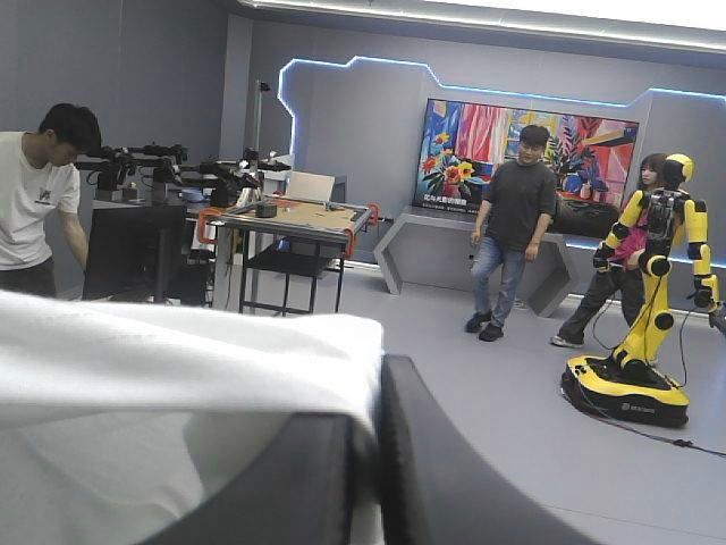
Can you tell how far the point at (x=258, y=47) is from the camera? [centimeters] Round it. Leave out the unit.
513
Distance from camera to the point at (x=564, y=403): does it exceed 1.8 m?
Yes
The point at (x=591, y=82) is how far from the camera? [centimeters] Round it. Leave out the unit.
474
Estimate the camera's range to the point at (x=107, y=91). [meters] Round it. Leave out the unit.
3.64
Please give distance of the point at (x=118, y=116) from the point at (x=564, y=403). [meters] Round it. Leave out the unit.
3.38
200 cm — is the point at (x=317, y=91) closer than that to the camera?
No
